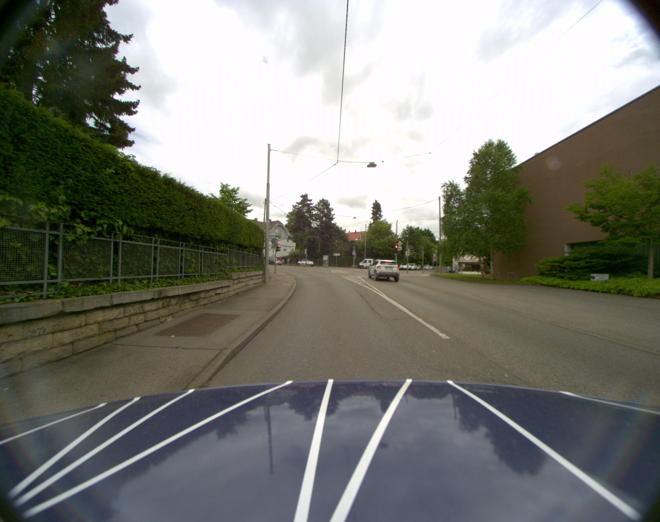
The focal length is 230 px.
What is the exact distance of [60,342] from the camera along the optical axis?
309cm

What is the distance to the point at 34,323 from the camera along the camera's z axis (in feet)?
9.10

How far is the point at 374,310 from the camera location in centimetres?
776

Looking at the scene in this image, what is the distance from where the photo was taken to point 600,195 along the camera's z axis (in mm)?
13843

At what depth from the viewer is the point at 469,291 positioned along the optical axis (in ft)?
43.7

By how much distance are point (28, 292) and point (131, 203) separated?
6.15 feet

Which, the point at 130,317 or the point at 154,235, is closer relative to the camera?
the point at 130,317

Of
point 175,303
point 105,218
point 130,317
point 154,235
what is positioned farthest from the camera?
point 175,303

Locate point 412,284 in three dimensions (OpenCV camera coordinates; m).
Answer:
(5.88, 1.51, 16.71)

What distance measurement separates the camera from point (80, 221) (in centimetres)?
336

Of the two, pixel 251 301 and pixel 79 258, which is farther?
pixel 251 301

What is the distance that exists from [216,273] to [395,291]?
8.75m

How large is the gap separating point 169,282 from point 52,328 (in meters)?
2.29

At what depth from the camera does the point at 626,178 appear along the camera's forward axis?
1255 centimetres

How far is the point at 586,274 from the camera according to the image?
1262 cm

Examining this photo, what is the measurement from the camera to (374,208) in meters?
76.0

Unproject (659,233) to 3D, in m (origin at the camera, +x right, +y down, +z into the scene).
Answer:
(13.75, -1.24, 9.71)

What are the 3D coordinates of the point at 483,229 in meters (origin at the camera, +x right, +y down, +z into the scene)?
(10.92, -2.47, 16.61)

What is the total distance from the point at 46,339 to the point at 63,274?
2.96ft

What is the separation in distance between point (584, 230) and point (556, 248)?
82.3 inches

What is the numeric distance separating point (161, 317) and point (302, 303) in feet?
16.0

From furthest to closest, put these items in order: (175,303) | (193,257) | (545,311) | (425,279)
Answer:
1. (425,279)
2. (545,311)
3. (193,257)
4. (175,303)

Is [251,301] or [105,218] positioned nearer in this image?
[105,218]
